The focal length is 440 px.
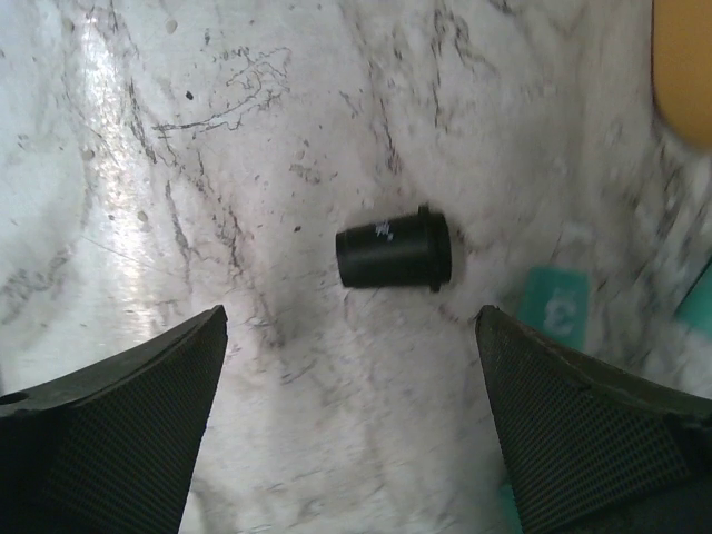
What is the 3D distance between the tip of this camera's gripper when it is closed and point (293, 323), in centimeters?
5.5

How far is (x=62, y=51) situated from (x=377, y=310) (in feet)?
0.54

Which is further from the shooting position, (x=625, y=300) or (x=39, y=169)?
(x=625, y=300)

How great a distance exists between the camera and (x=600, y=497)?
0.07 m

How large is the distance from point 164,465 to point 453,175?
155 mm

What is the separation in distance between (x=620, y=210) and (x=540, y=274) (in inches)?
2.16

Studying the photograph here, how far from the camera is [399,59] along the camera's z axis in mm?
182

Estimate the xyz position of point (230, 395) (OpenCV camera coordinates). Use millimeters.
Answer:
(-59, 58, 201)

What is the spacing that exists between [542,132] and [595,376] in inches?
5.55

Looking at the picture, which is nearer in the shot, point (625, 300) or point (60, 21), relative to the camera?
point (60, 21)

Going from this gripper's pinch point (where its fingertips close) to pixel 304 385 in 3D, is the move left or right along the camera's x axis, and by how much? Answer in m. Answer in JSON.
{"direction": "left", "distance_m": 0.020}

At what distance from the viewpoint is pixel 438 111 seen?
0.19 m

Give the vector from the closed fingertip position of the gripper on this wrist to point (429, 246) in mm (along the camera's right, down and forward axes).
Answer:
(32, -26, 14)

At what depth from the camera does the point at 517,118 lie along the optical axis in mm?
193

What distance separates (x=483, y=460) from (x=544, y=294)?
0.10 m

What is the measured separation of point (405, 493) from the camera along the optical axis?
0.22 meters

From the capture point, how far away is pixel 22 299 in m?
0.18

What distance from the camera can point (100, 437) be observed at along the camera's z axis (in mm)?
78

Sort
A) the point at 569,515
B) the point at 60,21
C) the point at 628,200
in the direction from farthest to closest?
1. the point at 628,200
2. the point at 60,21
3. the point at 569,515

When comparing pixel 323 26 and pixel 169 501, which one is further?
pixel 323 26

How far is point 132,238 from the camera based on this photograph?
0.601 ft

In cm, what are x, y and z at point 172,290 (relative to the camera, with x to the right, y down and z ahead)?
(-8.1, 0.9, 18.9)

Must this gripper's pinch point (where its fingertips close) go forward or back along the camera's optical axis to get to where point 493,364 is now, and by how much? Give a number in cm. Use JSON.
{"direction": "back", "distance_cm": 1.9}

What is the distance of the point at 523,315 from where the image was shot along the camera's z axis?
19.6cm

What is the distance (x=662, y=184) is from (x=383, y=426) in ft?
0.58

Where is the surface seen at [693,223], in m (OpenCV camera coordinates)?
(0.165, -0.023, 0.213)

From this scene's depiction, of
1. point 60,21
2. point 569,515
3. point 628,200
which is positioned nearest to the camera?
point 569,515
